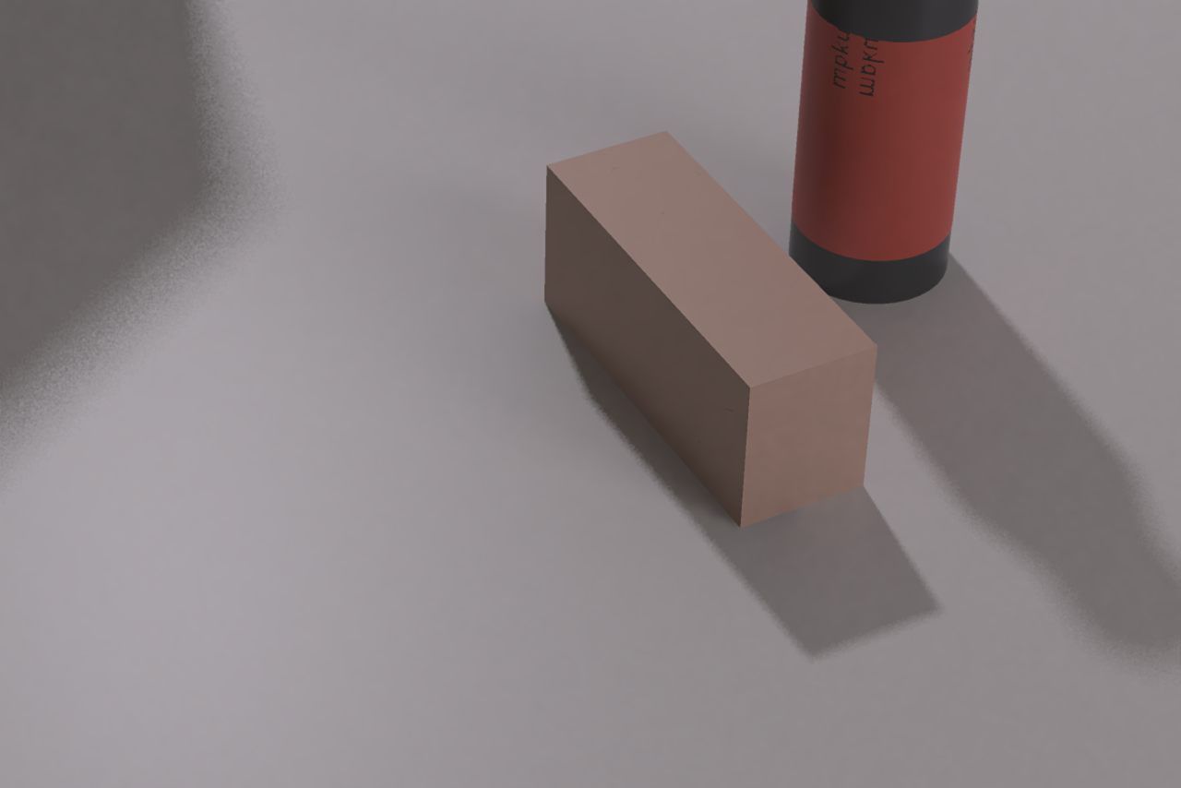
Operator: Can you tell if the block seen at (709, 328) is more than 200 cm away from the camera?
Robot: No
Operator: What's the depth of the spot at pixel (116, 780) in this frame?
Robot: About 71.8 cm
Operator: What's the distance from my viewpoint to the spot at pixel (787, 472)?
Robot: About 78.8 cm
